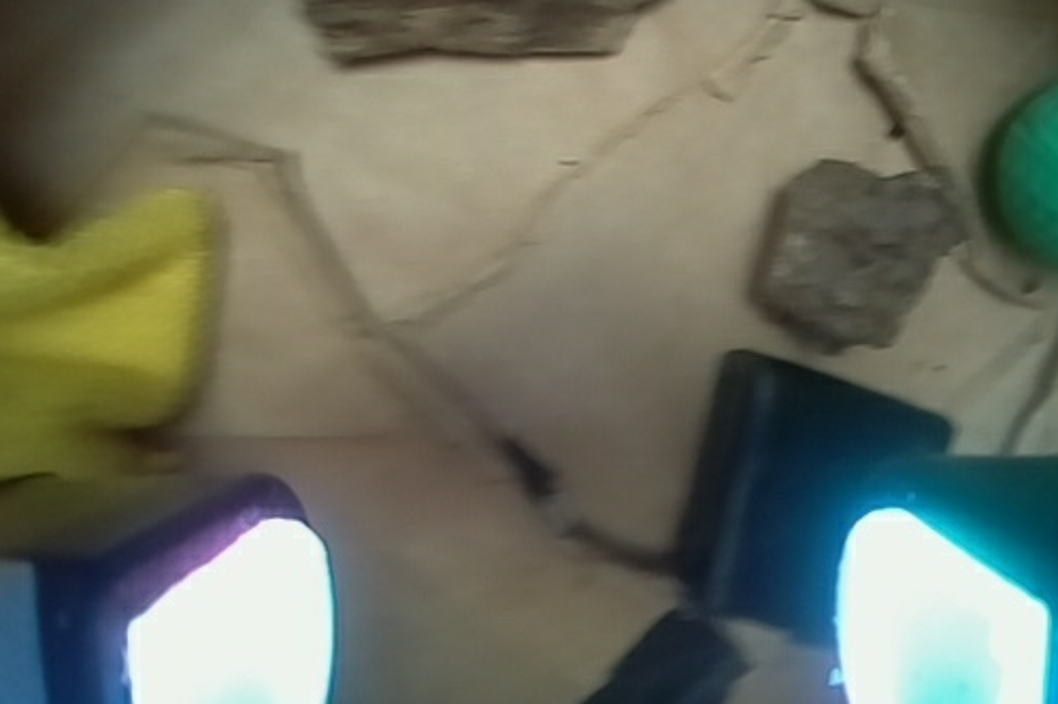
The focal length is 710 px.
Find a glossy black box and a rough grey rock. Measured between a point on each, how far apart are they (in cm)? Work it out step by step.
Glossy black box: pixel (784, 468), depth ~ 12.5 cm
Rough grey rock: pixel (850, 249), depth ~ 12.1 cm
Gap in the image plane ~ 4.0 cm
Depth gap = 12.5 - 12.1 = 0.4 cm
Straight-line distance = sqrt(gap in the image plane**2 + depth gap**2) = sqrt(4.0**2 + 0.4**2) = 4.0 cm
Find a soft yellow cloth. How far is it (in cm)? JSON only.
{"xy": [50, 322], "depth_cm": 10.2}
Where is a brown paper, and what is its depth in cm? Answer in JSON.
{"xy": [560, 286], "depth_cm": 13.6}
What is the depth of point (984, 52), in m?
0.14
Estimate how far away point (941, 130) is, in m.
0.14
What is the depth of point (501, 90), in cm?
13.2
